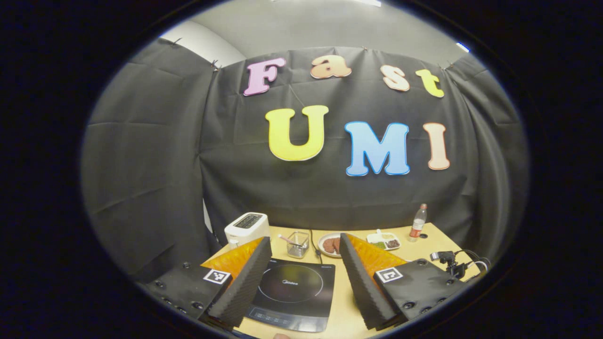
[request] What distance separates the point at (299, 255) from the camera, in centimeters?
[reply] Looks like 55.7cm.
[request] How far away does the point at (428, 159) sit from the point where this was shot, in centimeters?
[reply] Roughly 62.3cm from the viewpoint.
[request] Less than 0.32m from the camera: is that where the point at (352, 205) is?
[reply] No.
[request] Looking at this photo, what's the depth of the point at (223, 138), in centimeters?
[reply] Its depth is about 83.5cm.
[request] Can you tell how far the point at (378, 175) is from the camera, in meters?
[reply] It's 0.694m away.
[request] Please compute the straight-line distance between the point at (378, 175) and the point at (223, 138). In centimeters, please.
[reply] About 93.3cm.
